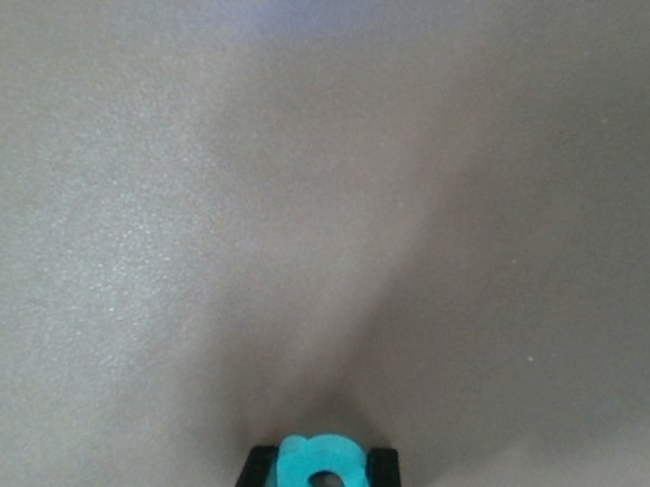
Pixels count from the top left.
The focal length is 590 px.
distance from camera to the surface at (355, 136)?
0.142 meters
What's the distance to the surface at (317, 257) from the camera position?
0.147 meters
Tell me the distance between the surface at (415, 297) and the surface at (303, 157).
0.045 meters
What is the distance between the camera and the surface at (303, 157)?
0.143 meters
